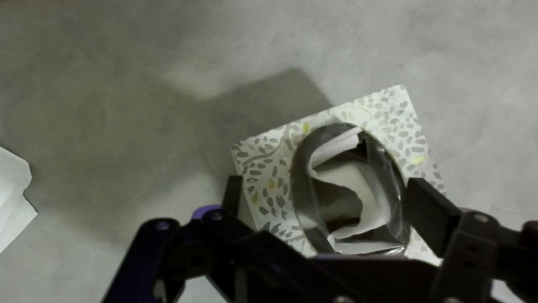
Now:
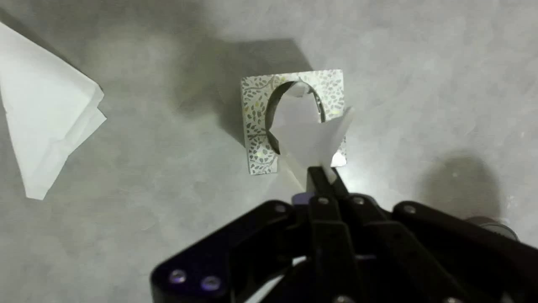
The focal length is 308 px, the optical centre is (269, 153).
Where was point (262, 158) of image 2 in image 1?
hidden
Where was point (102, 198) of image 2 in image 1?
out of view
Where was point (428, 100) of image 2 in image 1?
[521, 146]
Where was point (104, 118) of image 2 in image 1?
[34, 214]
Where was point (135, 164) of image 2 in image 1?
[80, 284]
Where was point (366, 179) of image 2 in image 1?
hidden
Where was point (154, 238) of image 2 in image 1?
out of view
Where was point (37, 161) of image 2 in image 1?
out of view
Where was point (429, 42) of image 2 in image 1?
[505, 66]
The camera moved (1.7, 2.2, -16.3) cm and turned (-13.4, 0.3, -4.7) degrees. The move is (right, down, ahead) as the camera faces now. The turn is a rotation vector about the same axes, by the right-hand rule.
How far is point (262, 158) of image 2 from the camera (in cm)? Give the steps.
In image 1: hidden, so can't triangulate
Depth by eye ≈ 35.3 cm
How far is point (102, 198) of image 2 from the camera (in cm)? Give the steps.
In image 1: out of view, so can't triangulate
Depth by eye ≈ 50.0 cm
